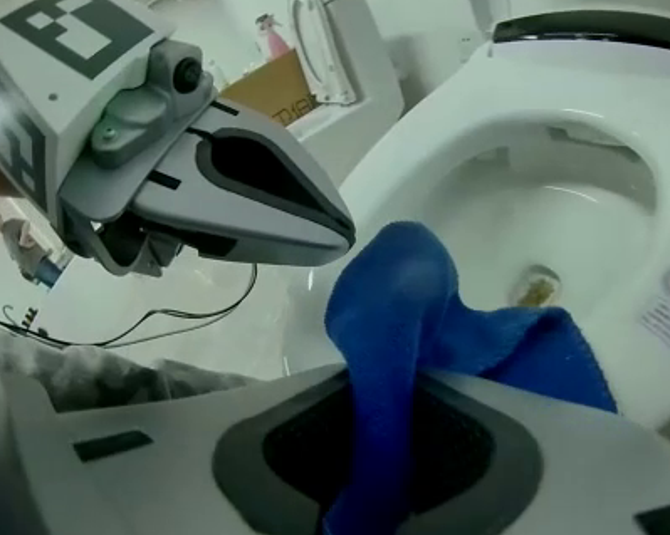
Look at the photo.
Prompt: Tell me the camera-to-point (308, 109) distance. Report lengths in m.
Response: ~0.984 m

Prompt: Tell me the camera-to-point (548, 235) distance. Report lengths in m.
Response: ~0.319 m

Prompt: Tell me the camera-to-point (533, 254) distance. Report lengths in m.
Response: ~0.349 m

